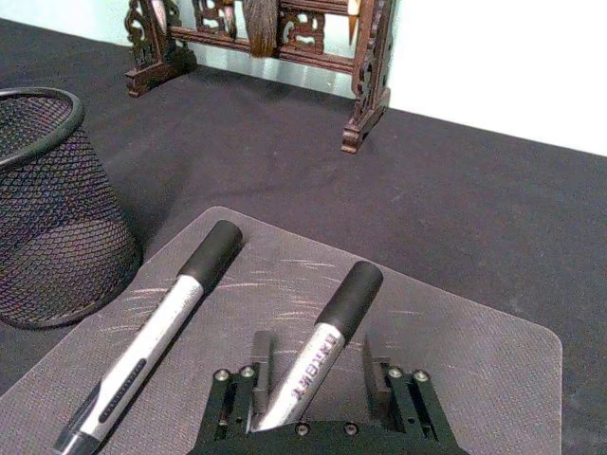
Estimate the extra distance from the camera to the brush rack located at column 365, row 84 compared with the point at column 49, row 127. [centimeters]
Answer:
9.9
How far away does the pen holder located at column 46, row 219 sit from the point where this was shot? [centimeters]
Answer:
16.5
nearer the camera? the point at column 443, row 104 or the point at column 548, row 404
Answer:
point at column 548, row 404
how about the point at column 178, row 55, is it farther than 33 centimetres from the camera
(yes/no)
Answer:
Yes.
